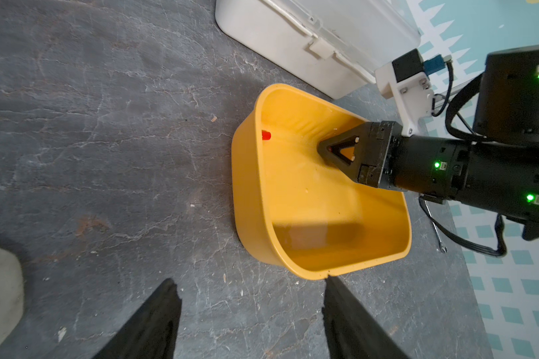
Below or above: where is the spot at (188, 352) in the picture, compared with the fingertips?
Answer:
Below.
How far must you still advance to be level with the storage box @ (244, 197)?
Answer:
About 9.7 cm.
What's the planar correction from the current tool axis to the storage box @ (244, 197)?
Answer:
0.2 cm left, then 2.1 cm down.
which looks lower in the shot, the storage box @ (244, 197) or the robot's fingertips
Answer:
The robot's fingertips.
